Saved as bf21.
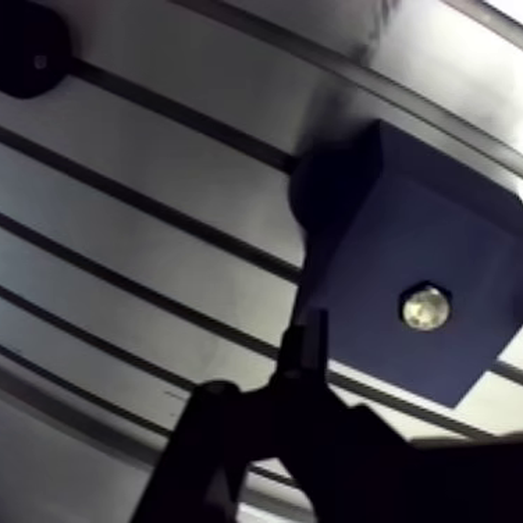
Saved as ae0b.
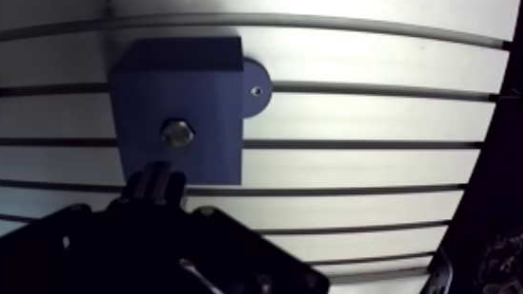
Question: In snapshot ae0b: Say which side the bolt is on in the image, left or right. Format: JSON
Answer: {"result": "left"}

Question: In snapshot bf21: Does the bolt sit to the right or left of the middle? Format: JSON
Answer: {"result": "right"}

